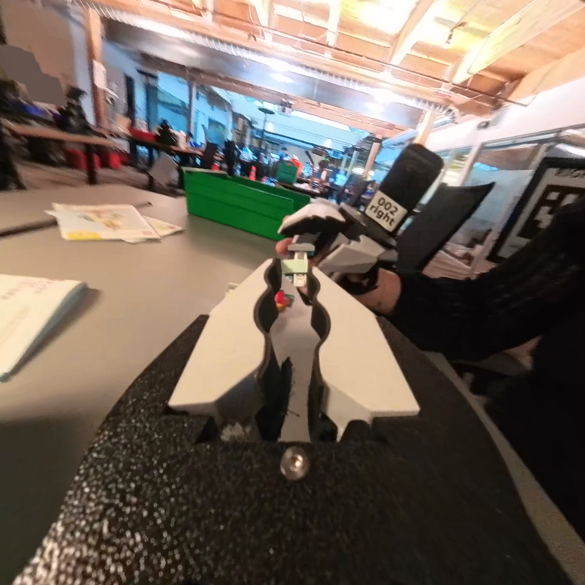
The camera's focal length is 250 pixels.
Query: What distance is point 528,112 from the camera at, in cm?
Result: 410.3 cm from the camera.
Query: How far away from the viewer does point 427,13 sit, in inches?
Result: I'd say 126.6 in.
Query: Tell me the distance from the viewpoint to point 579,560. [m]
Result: About 0.146 m from the camera.
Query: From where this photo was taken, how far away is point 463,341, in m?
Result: The camera is 0.342 m from point 463,341.
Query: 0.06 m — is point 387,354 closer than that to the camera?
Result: no
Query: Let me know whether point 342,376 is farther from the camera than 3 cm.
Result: yes
